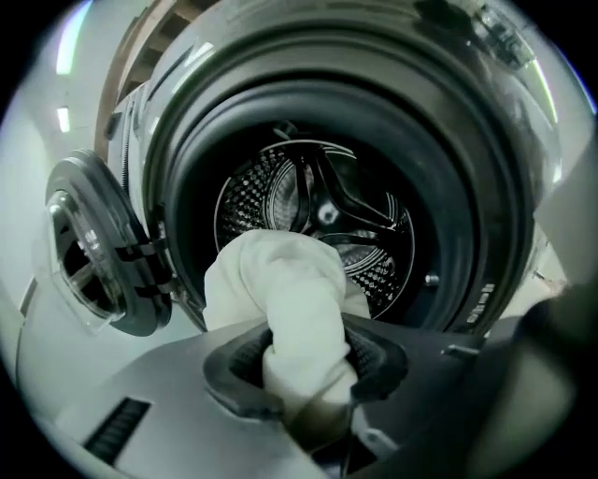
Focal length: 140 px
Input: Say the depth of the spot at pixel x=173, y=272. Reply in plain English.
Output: From the lens, the spot at pixel x=173, y=272 is about 202 mm away.
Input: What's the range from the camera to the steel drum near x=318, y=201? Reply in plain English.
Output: The distance between the lens and the steel drum near x=318, y=201 is 531 mm.
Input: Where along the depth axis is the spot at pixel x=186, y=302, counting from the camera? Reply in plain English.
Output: The spot at pixel x=186, y=302 lies at roughly 236 mm from the camera.
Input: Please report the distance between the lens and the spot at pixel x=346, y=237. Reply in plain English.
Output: Along the camera's viewing axis, the spot at pixel x=346, y=237 is 538 mm out.
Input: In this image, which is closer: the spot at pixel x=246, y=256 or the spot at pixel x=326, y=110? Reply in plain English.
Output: Looking at the spot at pixel x=246, y=256 and the spot at pixel x=326, y=110, the camera sits closer to the spot at pixel x=326, y=110.
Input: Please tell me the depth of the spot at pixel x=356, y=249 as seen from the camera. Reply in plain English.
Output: The spot at pixel x=356, y=249 appears at a camera distance of 545 mm.
